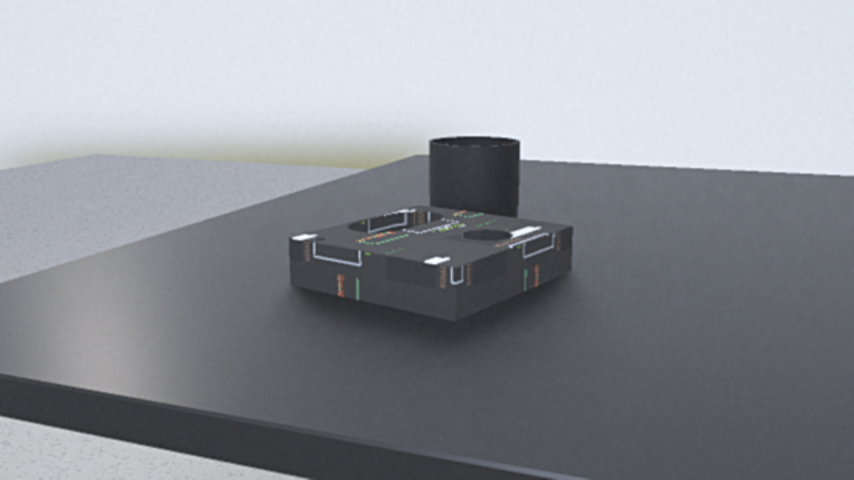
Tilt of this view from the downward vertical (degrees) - 77 deg
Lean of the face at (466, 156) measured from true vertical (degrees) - 0 deg
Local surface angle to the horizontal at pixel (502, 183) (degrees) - 89 deg
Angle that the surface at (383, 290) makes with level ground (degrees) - 90 deg
